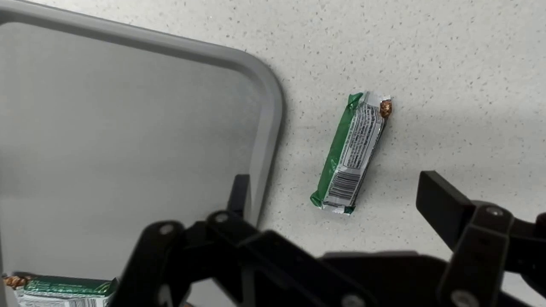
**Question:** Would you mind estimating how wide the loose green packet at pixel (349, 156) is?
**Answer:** 4.1 centimeters

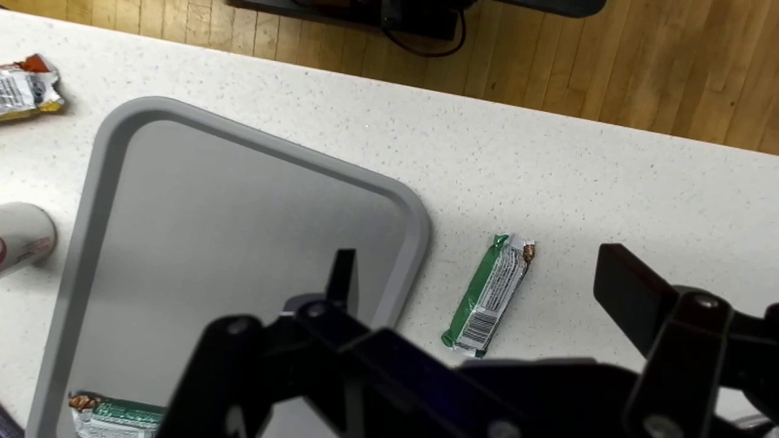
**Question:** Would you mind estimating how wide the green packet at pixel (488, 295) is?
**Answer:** 4.2 centimeters

